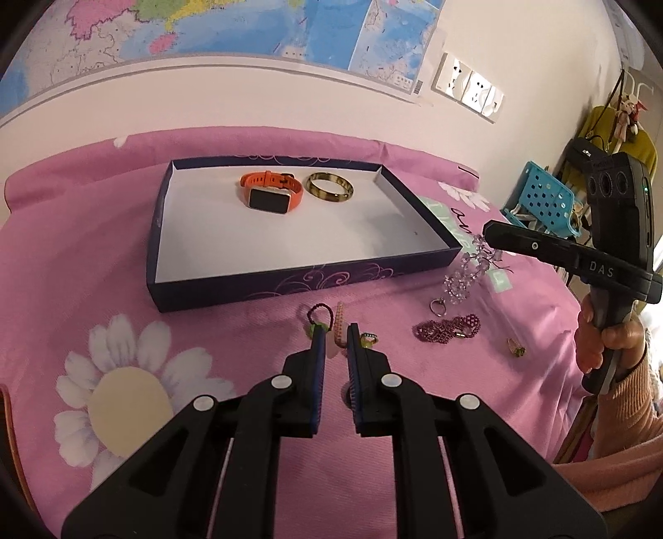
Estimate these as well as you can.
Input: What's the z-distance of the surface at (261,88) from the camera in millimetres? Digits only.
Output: 287
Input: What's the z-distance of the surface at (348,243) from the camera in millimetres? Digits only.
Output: 255
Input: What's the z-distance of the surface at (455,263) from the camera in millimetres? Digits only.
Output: 289
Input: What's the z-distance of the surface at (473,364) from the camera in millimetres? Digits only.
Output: 190
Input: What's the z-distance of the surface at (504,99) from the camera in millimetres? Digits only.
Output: 427
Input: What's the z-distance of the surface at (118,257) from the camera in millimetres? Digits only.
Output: 160
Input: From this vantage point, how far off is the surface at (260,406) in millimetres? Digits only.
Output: 66
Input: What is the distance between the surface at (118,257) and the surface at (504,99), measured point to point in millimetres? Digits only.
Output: 787
